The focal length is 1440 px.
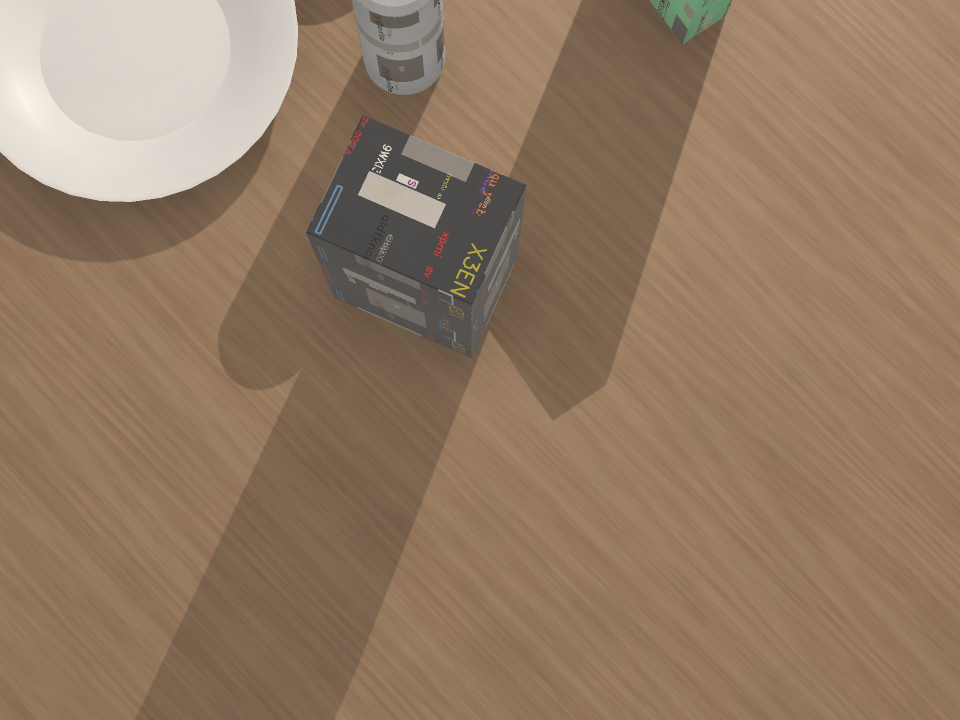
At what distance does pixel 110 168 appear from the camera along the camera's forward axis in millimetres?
919

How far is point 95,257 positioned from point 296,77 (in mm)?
175

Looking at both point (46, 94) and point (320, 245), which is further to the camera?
point (46, 94)

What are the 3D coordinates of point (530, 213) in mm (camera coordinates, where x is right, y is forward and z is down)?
(33, 929, -94)

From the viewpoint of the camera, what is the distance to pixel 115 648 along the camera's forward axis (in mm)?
880

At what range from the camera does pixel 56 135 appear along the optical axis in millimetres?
926

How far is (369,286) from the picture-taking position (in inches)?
32.59

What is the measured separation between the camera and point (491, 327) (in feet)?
3.00

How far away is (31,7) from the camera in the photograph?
943mm

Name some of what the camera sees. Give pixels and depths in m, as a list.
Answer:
- box (418,235): 0.759 m

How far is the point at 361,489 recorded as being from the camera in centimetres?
89.8

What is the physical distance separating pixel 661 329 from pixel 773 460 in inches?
4.25

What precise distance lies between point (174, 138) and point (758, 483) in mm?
432

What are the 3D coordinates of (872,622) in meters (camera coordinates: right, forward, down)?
(0.241, 0.885, 0.161)

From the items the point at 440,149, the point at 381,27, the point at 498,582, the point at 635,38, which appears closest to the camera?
the point at 440,149

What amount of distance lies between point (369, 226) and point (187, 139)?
22.4 cm

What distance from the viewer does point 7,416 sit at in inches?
35.60

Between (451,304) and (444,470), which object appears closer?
(451,304)
